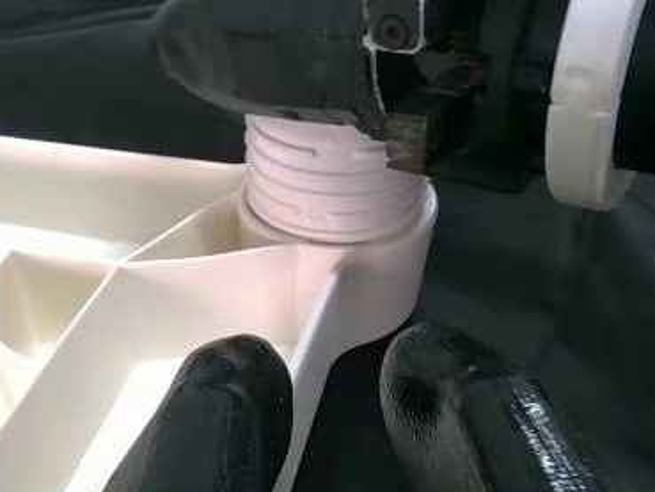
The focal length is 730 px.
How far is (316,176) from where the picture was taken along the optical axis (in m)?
0.173

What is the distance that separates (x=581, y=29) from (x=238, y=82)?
2.47 inches

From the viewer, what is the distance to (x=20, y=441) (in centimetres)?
13.9

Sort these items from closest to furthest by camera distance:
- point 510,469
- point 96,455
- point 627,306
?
point 510,469 → point 96,455 → point 627,306

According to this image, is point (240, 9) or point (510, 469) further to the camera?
point (240, 9)

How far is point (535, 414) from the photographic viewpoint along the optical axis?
7.0cm

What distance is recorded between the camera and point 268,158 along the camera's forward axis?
17.7 centimetres

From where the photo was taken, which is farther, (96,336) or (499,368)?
(96,336)

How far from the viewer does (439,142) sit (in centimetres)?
13.3

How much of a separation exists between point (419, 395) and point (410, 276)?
0.392ft

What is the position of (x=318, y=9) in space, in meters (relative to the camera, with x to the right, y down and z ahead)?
(-0.002, -0.040, 0.130)

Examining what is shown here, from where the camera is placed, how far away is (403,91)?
13.0 cm

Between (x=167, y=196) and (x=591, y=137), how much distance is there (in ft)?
0.395

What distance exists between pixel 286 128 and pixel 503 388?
0.344 feet

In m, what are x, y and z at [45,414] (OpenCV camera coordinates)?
(-0.060, 0.036, 0.148)

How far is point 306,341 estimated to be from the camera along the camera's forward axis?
167mm

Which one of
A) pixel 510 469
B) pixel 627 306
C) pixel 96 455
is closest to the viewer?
pixel 510 469

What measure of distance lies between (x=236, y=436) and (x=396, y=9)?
0.075 metres

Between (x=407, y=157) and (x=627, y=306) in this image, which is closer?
(x=407, y=157)

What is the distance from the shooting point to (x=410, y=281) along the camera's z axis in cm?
20.5

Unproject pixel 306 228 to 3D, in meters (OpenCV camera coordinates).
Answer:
(-0.006, -0.004, 0.182)

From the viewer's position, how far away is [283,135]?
0.554 feet

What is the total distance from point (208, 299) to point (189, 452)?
0.117m
